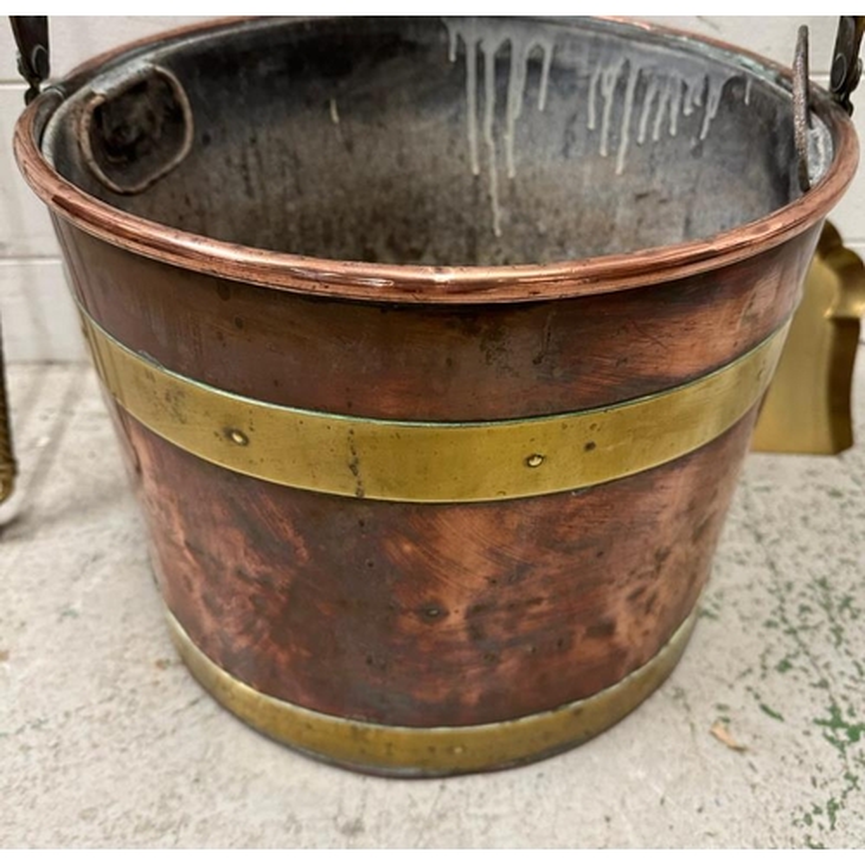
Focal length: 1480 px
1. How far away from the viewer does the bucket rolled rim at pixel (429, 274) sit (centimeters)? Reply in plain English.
I'd say 56.0 centimeters.
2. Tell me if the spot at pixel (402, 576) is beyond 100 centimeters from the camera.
No.
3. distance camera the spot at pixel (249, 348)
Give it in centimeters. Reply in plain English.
It's roughly 60.5 centimeters from the lens.
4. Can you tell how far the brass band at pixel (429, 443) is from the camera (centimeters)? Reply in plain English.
61.4 centimeters or so.
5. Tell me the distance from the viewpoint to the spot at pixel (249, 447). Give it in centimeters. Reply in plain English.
Maybe 63.6 centimeters.
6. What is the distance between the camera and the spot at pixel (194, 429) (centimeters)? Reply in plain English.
64.8 centimeters.
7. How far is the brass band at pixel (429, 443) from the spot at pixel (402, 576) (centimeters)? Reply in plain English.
My estimate is 8.0 centimeters.
